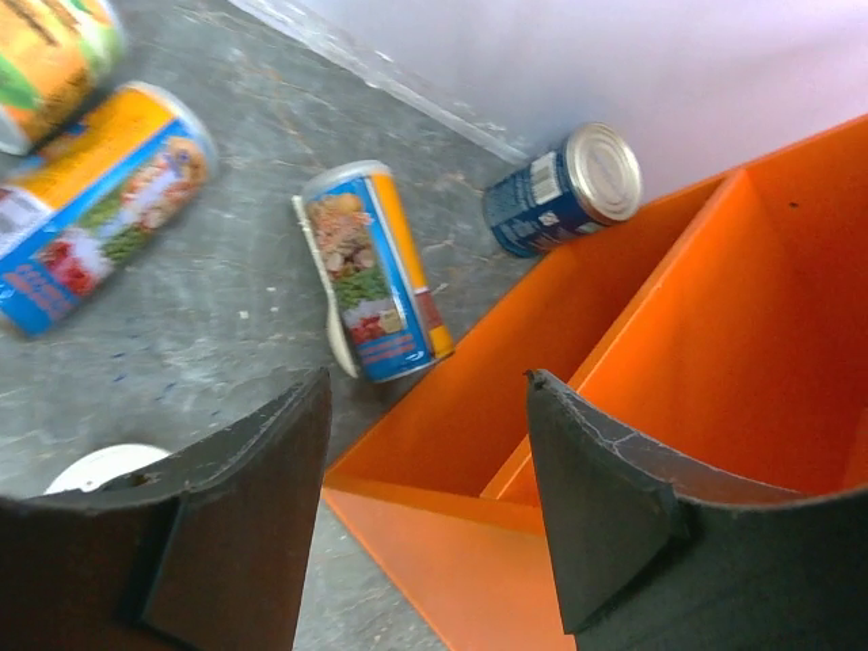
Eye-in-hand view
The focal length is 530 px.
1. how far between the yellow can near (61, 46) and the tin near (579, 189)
13.1 in
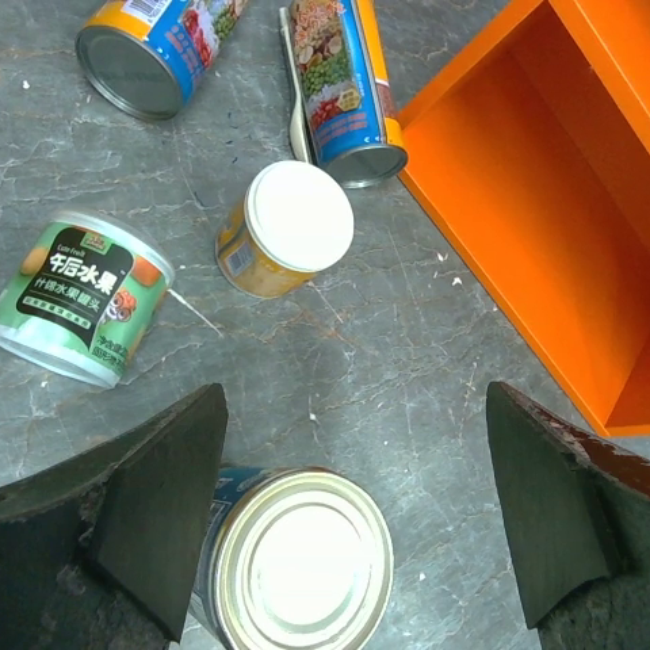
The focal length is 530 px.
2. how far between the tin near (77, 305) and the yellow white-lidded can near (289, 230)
4.5 in
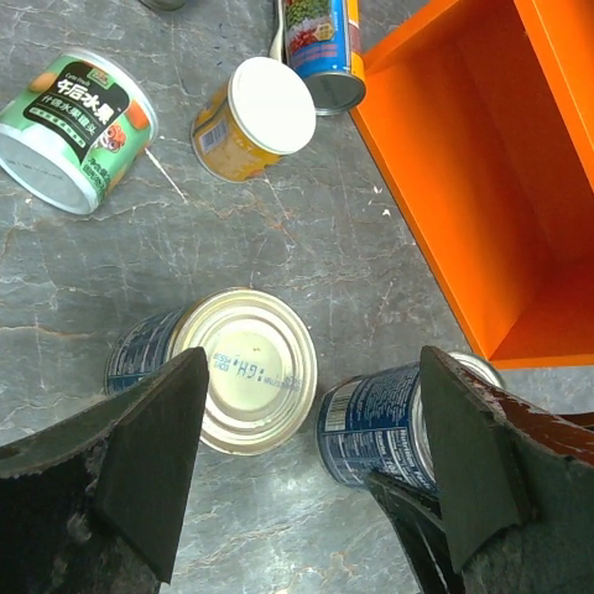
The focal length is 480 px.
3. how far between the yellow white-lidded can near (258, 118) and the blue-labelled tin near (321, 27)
5.1 in
